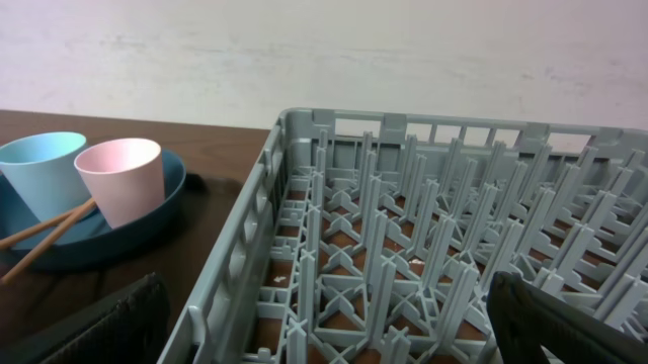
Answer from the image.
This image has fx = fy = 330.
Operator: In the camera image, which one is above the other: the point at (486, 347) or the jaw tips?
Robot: the jaw tips
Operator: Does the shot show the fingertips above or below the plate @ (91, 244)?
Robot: below
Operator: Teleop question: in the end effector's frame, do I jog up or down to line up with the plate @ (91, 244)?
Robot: down
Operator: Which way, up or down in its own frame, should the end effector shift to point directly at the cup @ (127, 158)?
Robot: down
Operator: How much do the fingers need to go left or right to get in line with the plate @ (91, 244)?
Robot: 0.20 metres to the left
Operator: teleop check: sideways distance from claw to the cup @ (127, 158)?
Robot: 0.21 metres to the left
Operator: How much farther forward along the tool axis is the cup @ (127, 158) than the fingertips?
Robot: 0.26 metres
